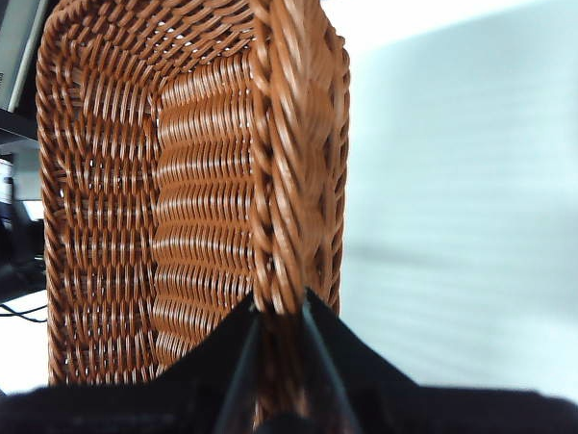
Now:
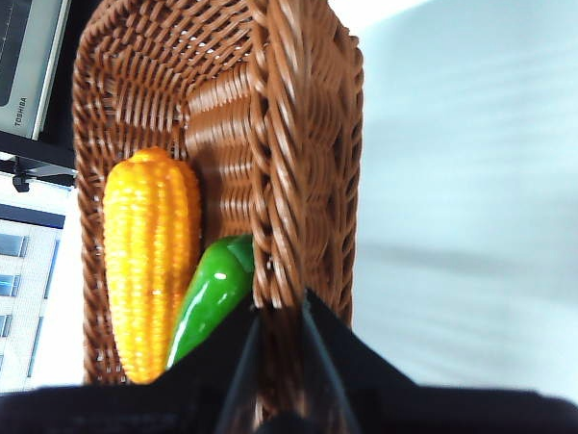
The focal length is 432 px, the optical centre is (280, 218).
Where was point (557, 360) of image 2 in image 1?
[470, 294]
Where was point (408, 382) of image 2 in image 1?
on the gripper
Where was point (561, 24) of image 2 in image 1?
[486, 43]
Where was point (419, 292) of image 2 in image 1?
[369, 250]
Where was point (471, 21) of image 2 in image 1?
[420, 37]
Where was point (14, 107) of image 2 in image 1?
out of view
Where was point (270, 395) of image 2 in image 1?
moved
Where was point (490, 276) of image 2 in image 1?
[424, 234]
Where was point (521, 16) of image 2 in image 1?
[457, 36]
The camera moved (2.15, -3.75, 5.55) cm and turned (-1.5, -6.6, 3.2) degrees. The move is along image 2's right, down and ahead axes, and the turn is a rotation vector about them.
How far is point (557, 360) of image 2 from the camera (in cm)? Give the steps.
Match in image 1: (470, 294)
Lens distortion: small
With the camera's turn undone = (470, 294) rotated by (1.5, 6.6, -3.2) degrees = (536, 274)
Shift in y = 274 - 360 = -86 px
Pixels from centre = 274 - 218 = 56 px
Depth = (focal length * move down - pixels from centre * move ahead) / shift = (432 * (-3.75) - 56 * 5.55) / (-86) = (-1620 - 310.8) / (-86) = -1930.8 / (-86) = 22.5 cm
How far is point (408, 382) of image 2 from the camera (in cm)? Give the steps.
Match in image 1: it moves with the camera, so can't triangulate
Depth ~ 8.0 cm
